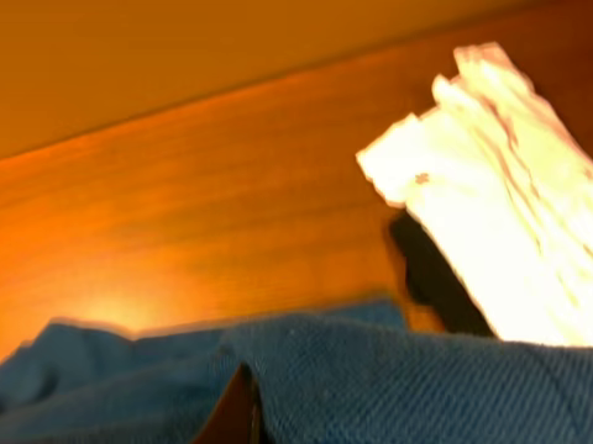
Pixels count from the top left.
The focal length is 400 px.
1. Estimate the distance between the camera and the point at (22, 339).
Around 52.5cm.
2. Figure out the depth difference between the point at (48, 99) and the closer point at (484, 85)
Close to 9.6cm.
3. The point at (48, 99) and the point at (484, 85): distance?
They're about 58.3cm apart.
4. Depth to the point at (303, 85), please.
56.8cm.
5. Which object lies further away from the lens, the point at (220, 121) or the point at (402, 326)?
The point at (220, 121) is further away.
